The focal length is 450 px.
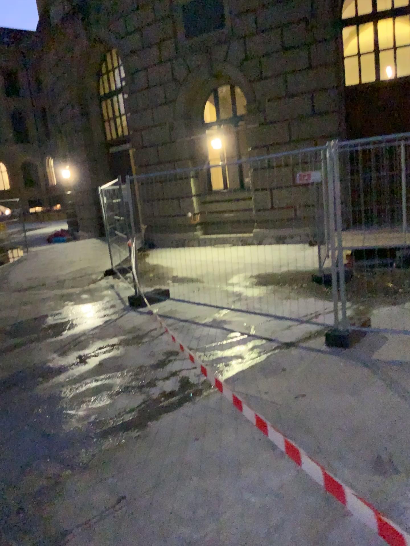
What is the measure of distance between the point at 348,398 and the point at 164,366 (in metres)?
1.73

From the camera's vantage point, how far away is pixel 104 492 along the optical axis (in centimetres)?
256

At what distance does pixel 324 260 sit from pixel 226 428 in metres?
2.22

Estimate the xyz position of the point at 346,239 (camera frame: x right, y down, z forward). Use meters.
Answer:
(1.36, -0.27, 4.34)

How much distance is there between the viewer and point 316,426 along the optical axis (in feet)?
9.85

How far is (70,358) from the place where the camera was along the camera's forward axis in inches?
185

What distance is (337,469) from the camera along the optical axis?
256 cm

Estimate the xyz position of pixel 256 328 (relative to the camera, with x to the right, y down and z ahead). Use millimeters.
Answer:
(575, 677, 4992)

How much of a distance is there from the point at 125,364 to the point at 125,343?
58 cm

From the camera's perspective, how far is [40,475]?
2762 mm

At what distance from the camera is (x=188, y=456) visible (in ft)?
9.28

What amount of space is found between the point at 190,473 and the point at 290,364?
5.46ft

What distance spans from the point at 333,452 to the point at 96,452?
150cm

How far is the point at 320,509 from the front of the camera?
7.41 feet

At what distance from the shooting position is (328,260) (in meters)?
4.55

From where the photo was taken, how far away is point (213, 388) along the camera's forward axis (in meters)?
3.77

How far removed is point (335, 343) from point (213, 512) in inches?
95.2

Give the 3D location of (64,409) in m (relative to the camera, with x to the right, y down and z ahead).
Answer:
(-1.12, 1.14, 3.62)
